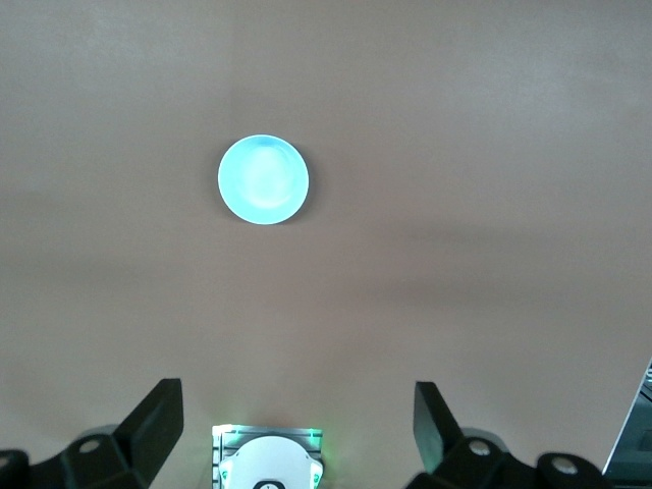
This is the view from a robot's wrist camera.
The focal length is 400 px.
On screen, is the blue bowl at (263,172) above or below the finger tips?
In the photo, the blue bowl at (263,172) is above the finger tips.
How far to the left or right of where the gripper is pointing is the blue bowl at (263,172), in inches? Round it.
The left/right gap between the gripper fingers and the blue bowl at (263,172) measures 3 inches left.
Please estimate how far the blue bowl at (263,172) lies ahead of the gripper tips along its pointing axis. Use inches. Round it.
The remaining forward travel before the fingers are even with the blue bowl at (263,172) is 16 inches.
